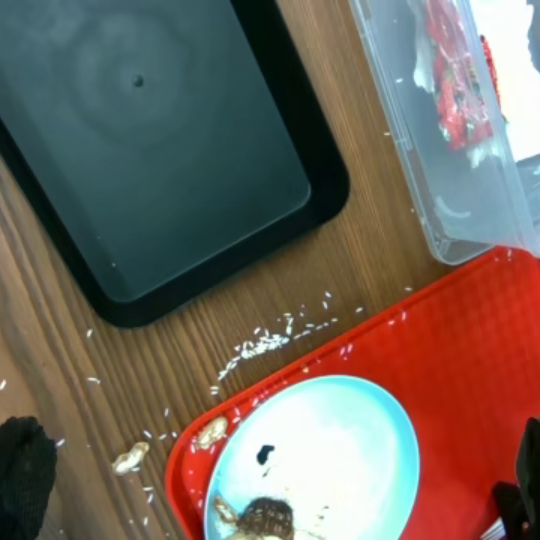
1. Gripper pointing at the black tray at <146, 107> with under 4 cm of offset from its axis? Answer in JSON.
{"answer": false}
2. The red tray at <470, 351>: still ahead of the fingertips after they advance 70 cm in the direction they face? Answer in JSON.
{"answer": false}
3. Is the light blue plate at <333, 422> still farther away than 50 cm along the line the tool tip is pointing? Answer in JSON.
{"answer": false}
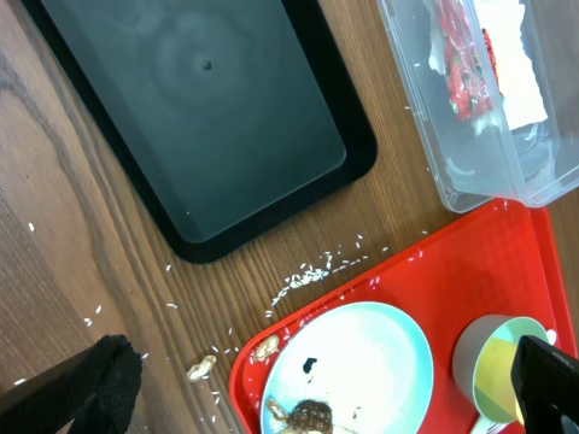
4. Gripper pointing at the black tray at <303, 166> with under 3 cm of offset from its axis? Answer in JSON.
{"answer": false}
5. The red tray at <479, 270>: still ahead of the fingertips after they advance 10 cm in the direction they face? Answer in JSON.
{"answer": true}
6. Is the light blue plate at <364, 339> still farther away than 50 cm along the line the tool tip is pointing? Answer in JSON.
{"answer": false}
